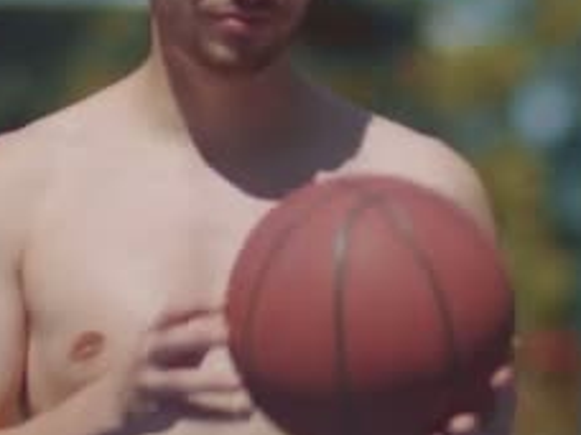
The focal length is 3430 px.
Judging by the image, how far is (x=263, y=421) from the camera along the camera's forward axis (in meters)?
5.01

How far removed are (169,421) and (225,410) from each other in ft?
0.26

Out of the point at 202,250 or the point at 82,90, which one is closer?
the point at 202,250

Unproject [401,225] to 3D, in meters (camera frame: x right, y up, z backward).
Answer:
(0.15, -0.01, -4.79)

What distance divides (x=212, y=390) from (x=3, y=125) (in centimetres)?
3422

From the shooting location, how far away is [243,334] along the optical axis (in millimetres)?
4684

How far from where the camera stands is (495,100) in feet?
97.9

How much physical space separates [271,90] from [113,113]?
0.90 feet

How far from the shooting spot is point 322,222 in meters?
4.79

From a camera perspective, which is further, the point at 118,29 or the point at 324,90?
the point at 118,29

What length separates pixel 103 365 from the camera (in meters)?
4.93

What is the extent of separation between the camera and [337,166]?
5167 mm

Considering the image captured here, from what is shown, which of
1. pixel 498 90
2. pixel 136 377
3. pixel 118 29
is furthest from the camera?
pixel 118 29

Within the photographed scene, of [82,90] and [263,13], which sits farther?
[82,90]

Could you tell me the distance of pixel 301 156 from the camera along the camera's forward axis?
204 inches

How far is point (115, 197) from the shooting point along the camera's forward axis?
511 centimetres

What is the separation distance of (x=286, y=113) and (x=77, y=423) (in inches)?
29.2

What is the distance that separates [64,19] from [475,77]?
10856 millimetres

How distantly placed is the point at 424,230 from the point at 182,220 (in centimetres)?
46

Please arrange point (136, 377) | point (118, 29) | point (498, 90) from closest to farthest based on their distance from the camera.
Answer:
1. point (136, 377)
2. point (498, 90)
3. point (118, 29)

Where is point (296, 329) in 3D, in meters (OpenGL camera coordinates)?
(0.01, -0.15, -4.67)

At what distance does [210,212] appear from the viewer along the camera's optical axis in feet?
16.9

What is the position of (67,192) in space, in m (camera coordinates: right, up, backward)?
(-0.33, 0.04, -5.09)
